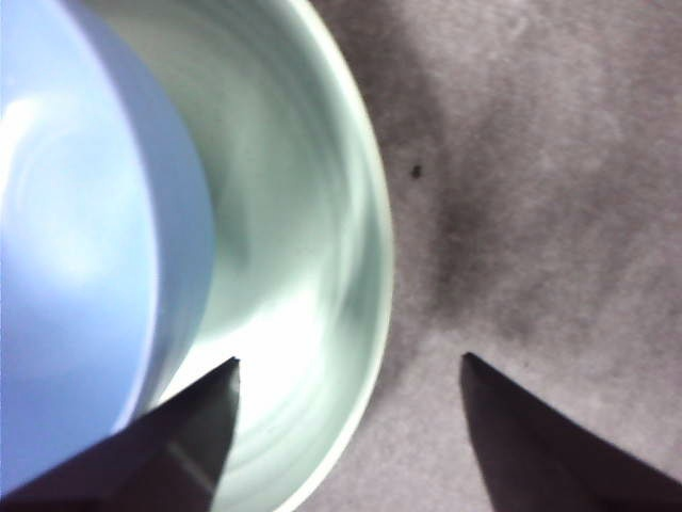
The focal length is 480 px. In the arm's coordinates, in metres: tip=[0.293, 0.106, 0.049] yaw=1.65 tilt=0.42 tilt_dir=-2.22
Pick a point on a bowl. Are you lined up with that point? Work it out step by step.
Bowl: at (108, 221)
Spot straight below the gripper: (354, 368)
Error right in the image ≈ -0.084 m
Error up in the image ≈ 0.036 m
Image right, in the arm's axes = (cos(yaw), sin(yaw)) = (cos(1.65), sin(1.65)) = (-0.079, 0.997)
Image up, in the arm's axes = (-sin(yaw), cos(yaw)) = (-0.997, -0.079)
Move = error right × image right + error up × image up = -0.084 × (-0.079, 0.997) + 0.036 × (-0.997, -0.079) = (-0.029, -0.087) m
New position = tip + move = (0.293, 0.106) + (-0.029, -0.087) = (0.264, 0.019) m
Length of the move = √((-0.029)² + (-0.087)²) = 0.092 m
Lined up (within 0.02 m)? 0.092 ≥ 0.02, so no
